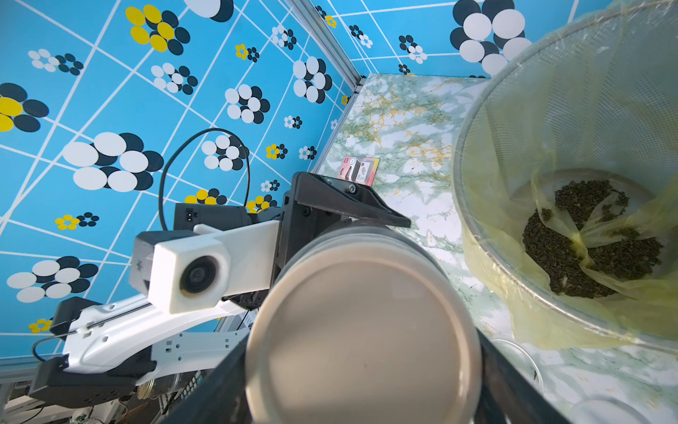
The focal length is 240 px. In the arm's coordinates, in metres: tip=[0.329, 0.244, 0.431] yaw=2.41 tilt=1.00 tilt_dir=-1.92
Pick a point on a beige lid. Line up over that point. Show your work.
Beige lid: pixel (363, 346)
Spot straight below the gripper: (353, 342)
Error right in the image: about 0.013 m
Error up in the image: about 0.000 m
Image right, in the arm's axes = (cos(yaw), sin(yaw)) = (cos(2.41), sin(2.41)) = (-0.744, 0.668)
Image up, in the arm's axes = (-sin(yaw), cos(yaw)) = (-0.668, -0.744)
Move = error right * image right + error up * image up = 0.013 * (-0.744, 0.668) + 0.000 * (-0.668, -0.744) = (-0.010, 0.009) m
Target = tip + move = (0.329, 0.244) + (-0.010, 0.009) = (0.319, 0.253) m
Distance to move = sqrt((-0.010)^2 + 0.009^2) = 0.013 m
Lined up to begin with (within 0.02 m)? 0.013 < 0.02, so yes
